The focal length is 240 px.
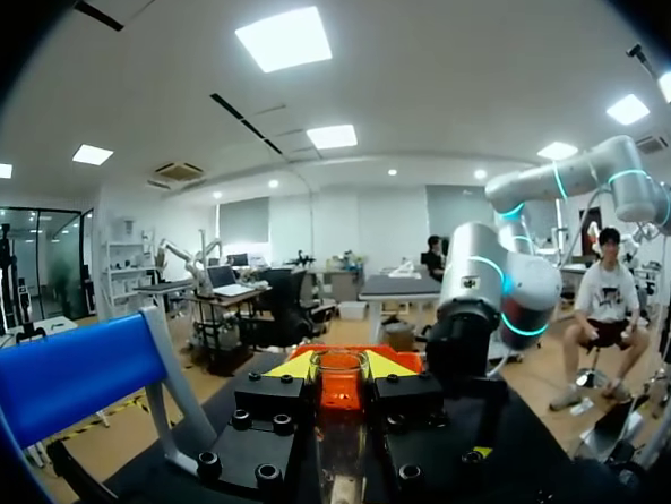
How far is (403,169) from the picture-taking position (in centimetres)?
411.5

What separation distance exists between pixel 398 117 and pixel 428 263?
8.583 ft

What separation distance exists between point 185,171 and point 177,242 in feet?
6.280

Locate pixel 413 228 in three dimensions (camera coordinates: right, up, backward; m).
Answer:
(1.693, 0.526, -5.034)

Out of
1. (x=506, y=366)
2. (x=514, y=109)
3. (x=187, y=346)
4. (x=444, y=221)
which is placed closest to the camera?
(x=506, y=366)

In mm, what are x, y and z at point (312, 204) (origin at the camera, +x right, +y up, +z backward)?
(-517, 1091, -5437)

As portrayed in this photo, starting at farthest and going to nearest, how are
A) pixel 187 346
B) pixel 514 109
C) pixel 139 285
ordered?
pixel 139 285 → pixel 187 346 → pixel 514 109

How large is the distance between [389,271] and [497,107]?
2.661 metres

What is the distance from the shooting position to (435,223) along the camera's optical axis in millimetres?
5025

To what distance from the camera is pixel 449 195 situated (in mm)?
4974

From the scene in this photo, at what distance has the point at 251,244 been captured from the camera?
18.648ft

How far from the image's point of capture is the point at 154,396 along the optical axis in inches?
7.77

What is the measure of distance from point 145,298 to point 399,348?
4.428 metres

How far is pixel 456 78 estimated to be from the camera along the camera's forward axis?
160.7 cm

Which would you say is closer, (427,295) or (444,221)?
(427,295)

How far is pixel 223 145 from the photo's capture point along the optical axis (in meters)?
2.834

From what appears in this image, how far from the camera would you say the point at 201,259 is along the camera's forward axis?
2.806 metres

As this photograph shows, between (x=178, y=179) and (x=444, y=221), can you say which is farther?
(x=444, y=221)

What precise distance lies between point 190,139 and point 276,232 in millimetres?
3327

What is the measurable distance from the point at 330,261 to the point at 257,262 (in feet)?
7.481

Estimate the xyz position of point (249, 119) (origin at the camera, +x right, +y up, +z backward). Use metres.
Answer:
(-0.981, 1.525, -2.330)

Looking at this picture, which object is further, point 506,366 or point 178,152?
point 178,152

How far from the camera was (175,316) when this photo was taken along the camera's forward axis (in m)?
3.702
